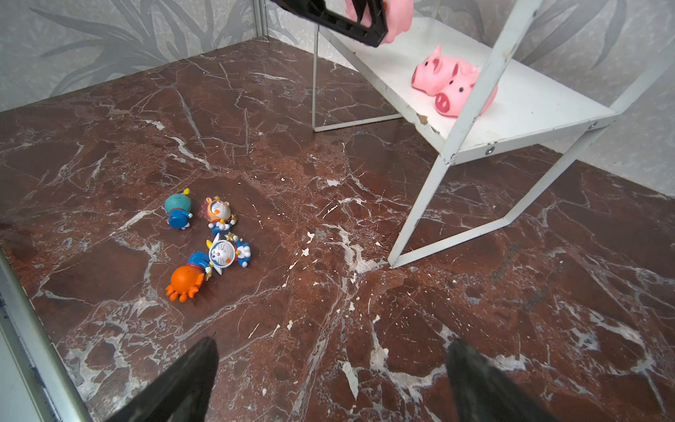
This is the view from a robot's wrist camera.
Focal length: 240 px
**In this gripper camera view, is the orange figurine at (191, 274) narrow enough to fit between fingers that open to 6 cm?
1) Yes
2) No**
1

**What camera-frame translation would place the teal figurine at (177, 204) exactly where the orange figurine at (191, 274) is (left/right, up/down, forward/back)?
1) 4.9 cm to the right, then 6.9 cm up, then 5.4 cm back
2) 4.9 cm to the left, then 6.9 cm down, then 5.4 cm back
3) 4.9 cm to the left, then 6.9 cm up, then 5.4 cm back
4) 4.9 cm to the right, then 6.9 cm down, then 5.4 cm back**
4

